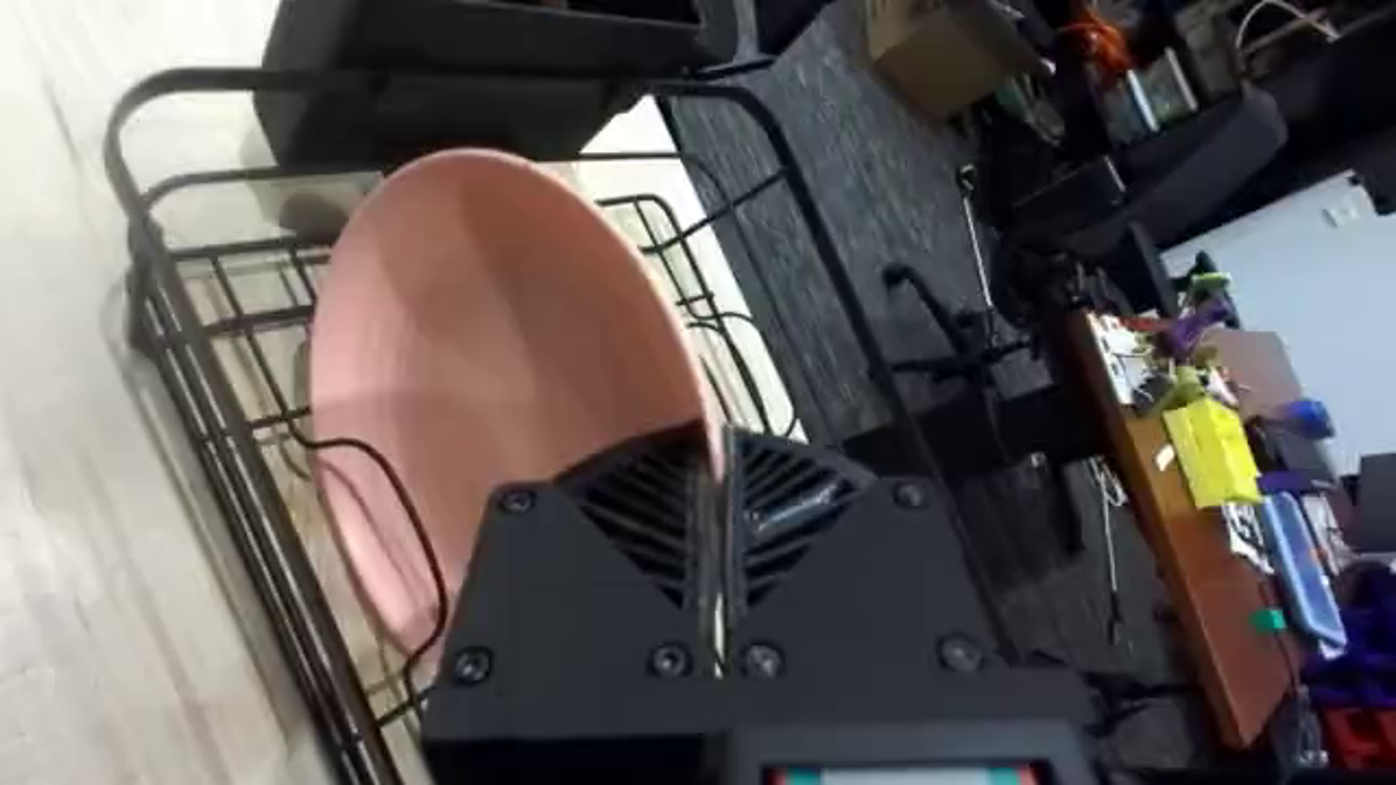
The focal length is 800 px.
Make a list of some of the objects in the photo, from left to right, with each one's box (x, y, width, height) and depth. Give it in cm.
black wire dish rack: [105, 70, 835, 713], 29.0 cm
black plastic container: [255, 0, 482, 164], 30.8 cm
cardboard box: [864, 0, 176, 120], 241.4 cm
black office chair: [1001, 85, 286, 231], 163.7 cm
wooden desk: [1067, 312, 233, 436], 110.1 cm
yellow box: [1163, 399, 100, 109], 119.4 cm

